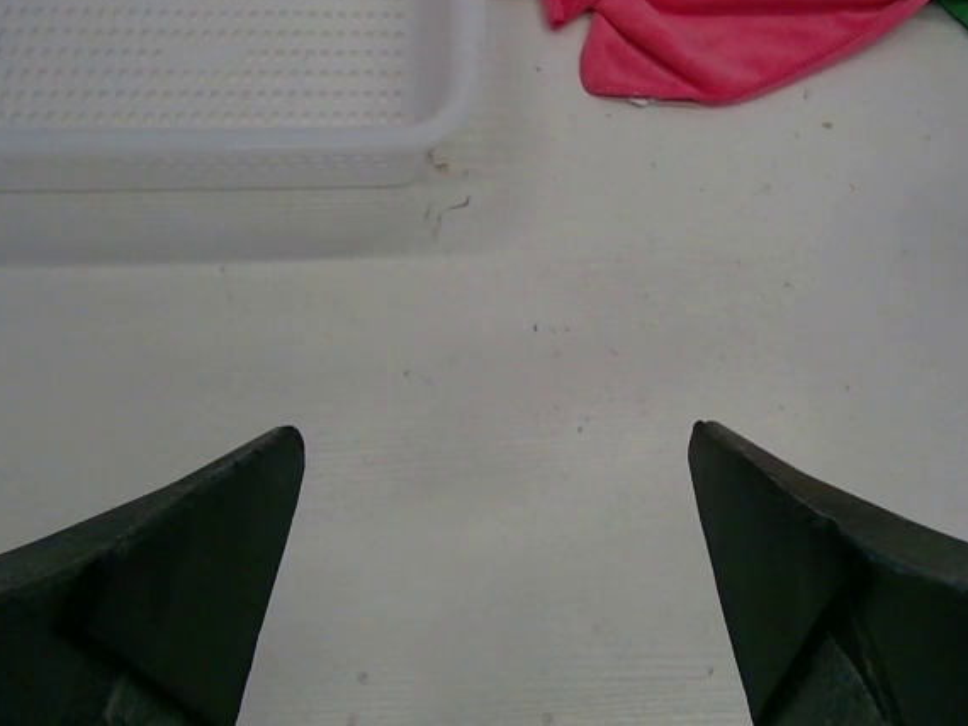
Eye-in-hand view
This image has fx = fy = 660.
Query: Which side would I find the pink-red towel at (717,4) on relative to my fingers, left or right? Reply in plain English.
Result: To bring the tool in line with the pink-red towel, nudge it right.
Query: If the hand keeps moving straight where it points, how far until the fingertips are level with the pink-red towel? Reply in plain English.
Result: In the pointing direction, the distance still to close between the jaws and the pink-red towel is 38.4 cm.
